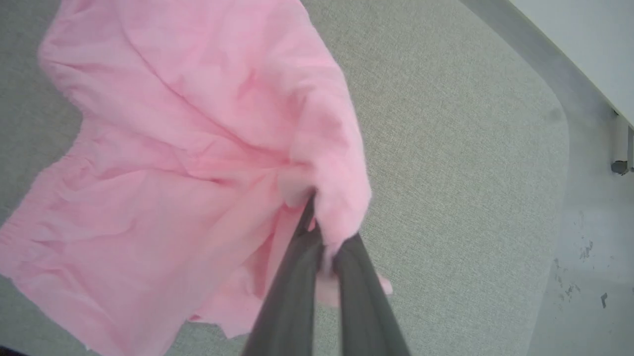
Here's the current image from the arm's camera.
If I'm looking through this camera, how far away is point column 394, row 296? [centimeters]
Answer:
19.8
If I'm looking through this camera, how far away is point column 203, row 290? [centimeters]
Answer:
13.9
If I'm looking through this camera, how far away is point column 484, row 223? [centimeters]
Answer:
23.7
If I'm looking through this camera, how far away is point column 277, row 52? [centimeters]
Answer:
14.8
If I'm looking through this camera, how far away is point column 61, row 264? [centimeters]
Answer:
13.2
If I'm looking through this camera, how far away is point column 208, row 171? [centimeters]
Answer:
15.2
